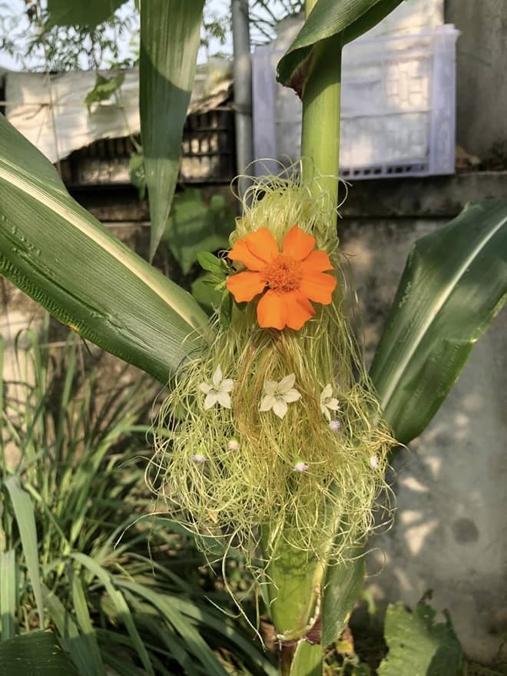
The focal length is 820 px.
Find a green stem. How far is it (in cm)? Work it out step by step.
Pixel: (295, 562)
Opposite edges: (290, 673), (313, 0)
Span in the image = sqrt((313 - 290)^2 + (673 - 0)^2) = 673 px
Real span ≈ 41.2 cm
Distance = focal length * real span / span in the image = 820 * 41.2 / 673 = 50.2 cm
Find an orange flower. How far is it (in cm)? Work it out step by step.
Pixel: (281, 276)
Opposite edges: (234, 245), (328, 304)
Span in the image = sqrt((328 - 234)^2 + (304 - 245)^2) = 111 px
Real span ≈ 5.7 cm
Distance = focal length * real span / span in the image = 820 * 5.7 / 111 = 42.1 cm
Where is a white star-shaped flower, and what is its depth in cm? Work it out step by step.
Pixel: (280, 395)
Opposite edges: (266, 410), (295, 376)
Span in the image = sqrt((295 - 266)^2 + (410 - 376)^2) = 45 px
Real span ≈ 2.4 cm
Distance = focal length * real span / span in the image = 820 * 2.4 / 45 = 43.7 cm
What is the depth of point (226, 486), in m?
0.484
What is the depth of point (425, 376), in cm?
52.2
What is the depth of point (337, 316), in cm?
45.9
